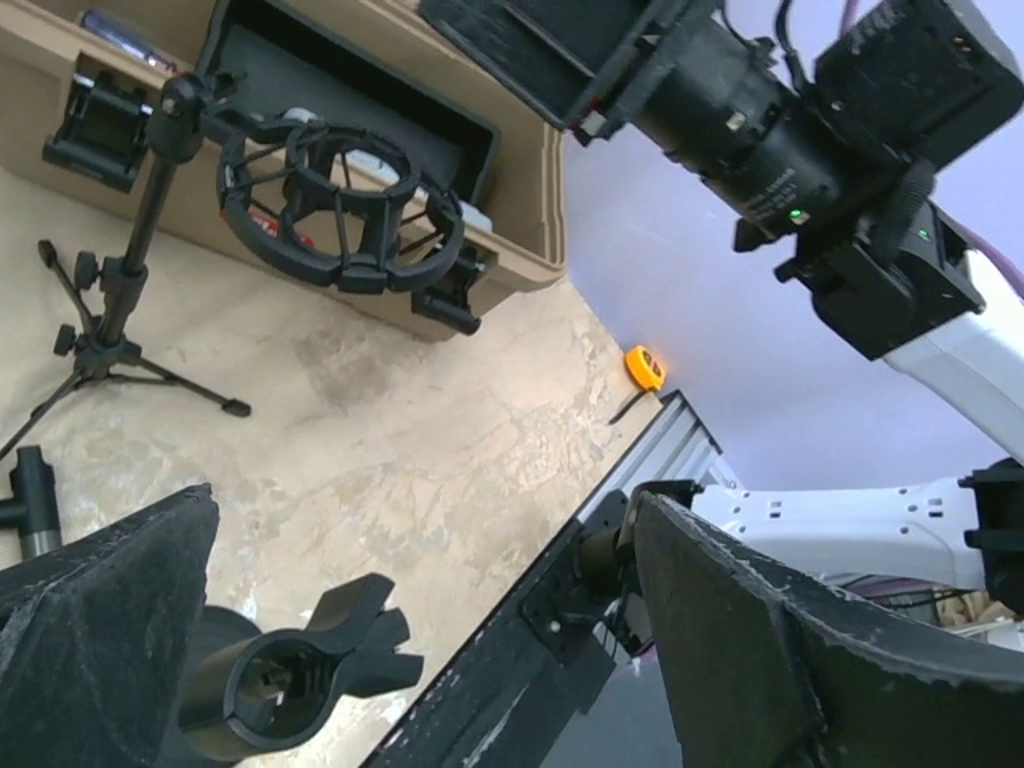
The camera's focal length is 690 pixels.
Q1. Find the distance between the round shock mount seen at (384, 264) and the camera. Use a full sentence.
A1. The range from the camera to the round shock mount seen at (384, 264) is 25.5 cm.

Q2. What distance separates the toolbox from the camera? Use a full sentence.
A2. The distance from the camera to the toolbox comes out to 42.3 cm.

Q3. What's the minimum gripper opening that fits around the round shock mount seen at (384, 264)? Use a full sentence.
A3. In reality, the round shock mount seen at (384, 264) is 9.3 cm wide.

